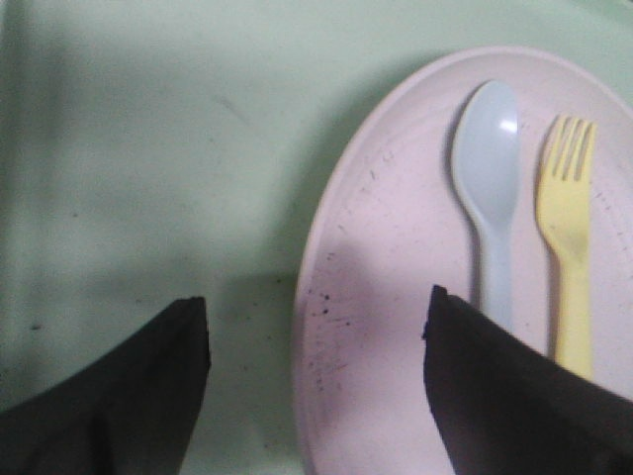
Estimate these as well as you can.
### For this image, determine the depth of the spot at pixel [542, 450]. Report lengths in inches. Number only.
2.8

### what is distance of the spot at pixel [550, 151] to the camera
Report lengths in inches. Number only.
7.9

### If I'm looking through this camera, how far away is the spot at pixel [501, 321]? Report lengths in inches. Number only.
7.1

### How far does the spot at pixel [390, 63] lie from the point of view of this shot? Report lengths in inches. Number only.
7.0

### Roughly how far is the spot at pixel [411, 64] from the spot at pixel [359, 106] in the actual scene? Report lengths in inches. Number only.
1.2

